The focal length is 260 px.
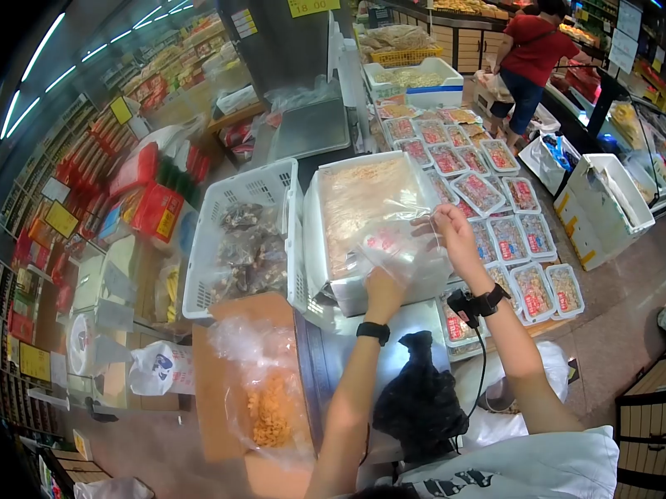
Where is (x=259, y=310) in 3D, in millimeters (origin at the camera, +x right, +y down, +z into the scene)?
(-159, 130, 529)

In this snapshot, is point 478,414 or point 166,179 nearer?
point 478,414

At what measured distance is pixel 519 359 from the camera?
11.14 inches

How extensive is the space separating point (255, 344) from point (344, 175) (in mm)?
532

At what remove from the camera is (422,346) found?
1.776 ft

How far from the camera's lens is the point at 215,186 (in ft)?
2.633

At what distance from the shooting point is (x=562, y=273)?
21.86 inches

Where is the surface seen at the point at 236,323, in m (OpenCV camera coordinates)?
(-0.204, 0.152, 0.494)

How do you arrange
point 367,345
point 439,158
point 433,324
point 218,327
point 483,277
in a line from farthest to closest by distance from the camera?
point 439,158 → point 433,324 → point 218,327 → point 367,345 → point 483,277

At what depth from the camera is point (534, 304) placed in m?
0.552

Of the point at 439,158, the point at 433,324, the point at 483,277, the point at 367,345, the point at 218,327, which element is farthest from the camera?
the point at 439,158

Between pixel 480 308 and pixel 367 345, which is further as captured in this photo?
pixel 367 345

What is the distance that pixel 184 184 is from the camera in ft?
6.147

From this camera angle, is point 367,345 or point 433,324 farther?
point 433,324

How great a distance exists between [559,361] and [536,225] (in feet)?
1.489

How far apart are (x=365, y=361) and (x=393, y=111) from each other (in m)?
1.057

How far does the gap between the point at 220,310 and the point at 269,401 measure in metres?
0.283

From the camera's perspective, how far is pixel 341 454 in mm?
254

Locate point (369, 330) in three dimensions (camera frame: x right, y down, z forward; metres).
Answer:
(0.059, 0.134, 0.408)

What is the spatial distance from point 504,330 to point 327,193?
22.38 inches

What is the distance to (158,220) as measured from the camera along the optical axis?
4.400ft

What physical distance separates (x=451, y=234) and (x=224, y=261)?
62.1cm

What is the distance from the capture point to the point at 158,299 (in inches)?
53.83
